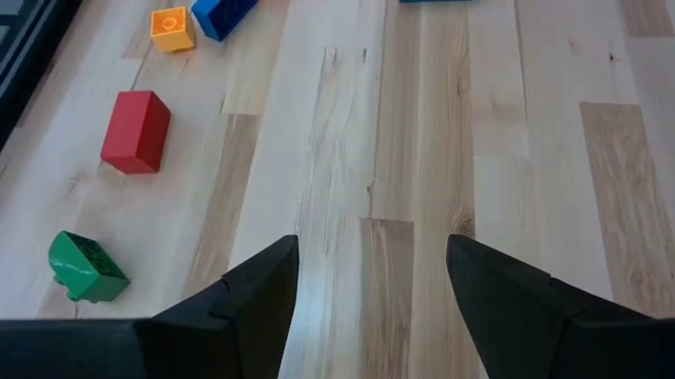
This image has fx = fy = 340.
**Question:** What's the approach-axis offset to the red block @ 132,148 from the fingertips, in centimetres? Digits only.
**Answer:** 15.4

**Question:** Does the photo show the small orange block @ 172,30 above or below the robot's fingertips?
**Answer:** above

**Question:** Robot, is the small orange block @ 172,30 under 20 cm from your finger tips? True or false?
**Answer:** false

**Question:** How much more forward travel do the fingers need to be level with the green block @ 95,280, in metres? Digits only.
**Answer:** 0.089

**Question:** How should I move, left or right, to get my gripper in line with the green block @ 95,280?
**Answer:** left

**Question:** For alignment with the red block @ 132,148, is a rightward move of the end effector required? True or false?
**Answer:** false

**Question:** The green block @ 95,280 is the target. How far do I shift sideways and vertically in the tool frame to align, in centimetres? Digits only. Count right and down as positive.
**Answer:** [-16.9, 7.3]

